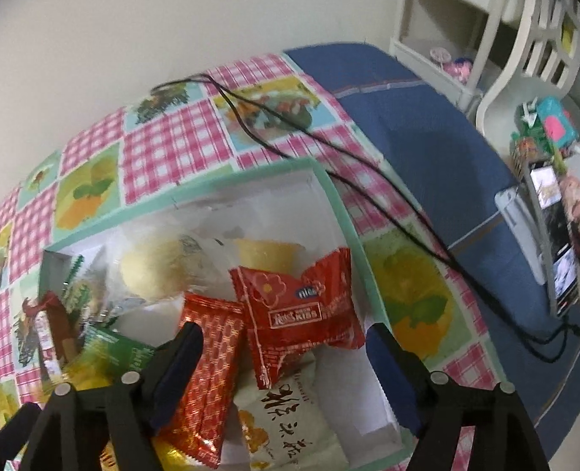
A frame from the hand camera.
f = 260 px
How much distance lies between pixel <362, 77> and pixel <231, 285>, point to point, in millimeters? Approximately 331 mm
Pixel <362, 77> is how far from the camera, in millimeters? Approximately 314 mm
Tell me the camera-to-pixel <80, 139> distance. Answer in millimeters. Approximately 288 mm
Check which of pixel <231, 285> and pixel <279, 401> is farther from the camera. Pixel <231, 285>
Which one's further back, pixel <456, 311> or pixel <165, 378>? Pixel <456, 311>
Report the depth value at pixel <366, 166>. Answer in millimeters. Approximately 235 mm
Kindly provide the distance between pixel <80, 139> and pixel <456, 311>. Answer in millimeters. Approximately 522 mm
